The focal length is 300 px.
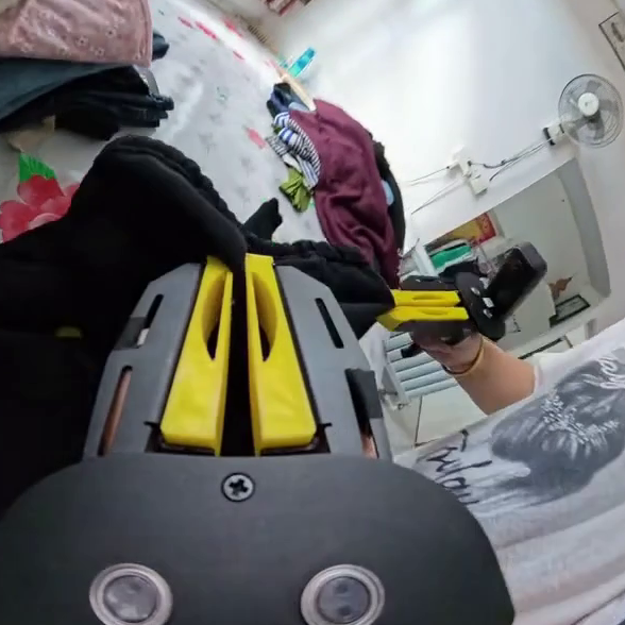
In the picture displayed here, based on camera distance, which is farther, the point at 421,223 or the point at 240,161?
the point at 421,223

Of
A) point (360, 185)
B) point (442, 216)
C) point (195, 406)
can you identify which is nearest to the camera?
point (195, 406)

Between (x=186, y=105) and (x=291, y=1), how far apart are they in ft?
6.70

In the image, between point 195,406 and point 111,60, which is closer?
point 195,406

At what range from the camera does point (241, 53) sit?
1.10 meters

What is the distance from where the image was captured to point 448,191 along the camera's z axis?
6.751ft

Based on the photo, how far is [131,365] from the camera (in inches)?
2.76

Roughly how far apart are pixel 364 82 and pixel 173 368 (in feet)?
8.06

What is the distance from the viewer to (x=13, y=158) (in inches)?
8.27

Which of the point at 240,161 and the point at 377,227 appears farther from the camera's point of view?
the point at 377,227

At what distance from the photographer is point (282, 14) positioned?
62.51 inches

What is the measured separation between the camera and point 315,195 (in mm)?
935

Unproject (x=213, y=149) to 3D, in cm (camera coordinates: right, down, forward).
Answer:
(-22.0, -37.4, 59.2)

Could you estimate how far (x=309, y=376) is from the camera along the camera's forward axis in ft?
0.26

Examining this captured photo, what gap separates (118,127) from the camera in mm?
341

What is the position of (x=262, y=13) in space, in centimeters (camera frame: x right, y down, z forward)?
(-26.2, -235.3, 157.8)

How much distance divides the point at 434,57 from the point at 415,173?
88.5cm

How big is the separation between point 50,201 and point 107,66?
0.20 m

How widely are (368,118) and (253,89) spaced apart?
4.240ft

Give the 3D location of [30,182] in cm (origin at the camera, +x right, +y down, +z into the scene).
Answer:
(-34.2, -14.8, 23.1)

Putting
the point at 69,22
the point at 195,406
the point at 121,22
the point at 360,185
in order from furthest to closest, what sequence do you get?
the point at 360,185 → the point at 121,22 → the point at 69,22 → the point at 195,406

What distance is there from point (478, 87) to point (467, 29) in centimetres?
43.9

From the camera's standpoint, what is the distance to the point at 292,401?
0.245ft
